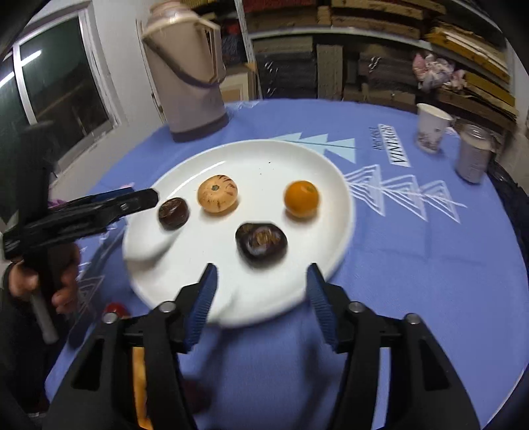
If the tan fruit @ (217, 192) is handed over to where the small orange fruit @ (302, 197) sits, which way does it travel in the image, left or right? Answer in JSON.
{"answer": "right"}
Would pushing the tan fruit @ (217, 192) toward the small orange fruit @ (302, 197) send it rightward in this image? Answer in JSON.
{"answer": "yes"}
